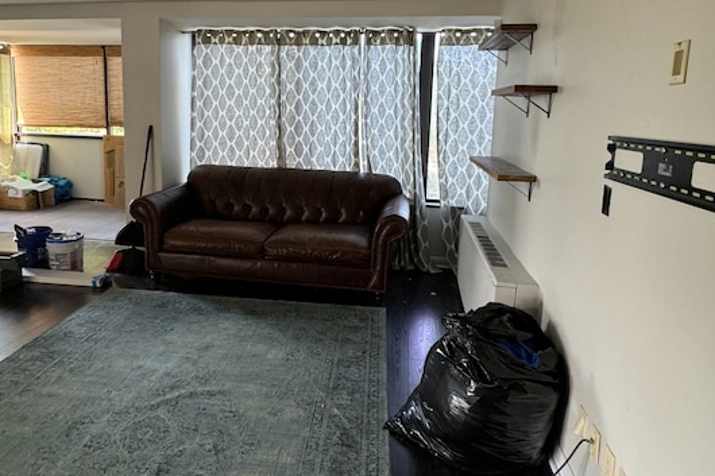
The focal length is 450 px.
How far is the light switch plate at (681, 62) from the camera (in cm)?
114.2
